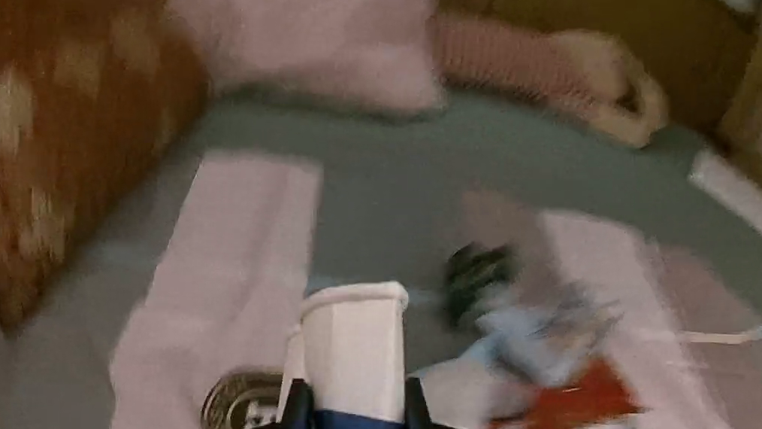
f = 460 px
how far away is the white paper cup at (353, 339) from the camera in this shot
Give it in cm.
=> 10.9 cm
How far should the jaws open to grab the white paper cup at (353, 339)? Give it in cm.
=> 2.4 cm
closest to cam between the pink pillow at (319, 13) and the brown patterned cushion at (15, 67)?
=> the brown patterned cushion
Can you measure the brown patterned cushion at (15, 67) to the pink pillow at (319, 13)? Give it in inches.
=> 20.0 in
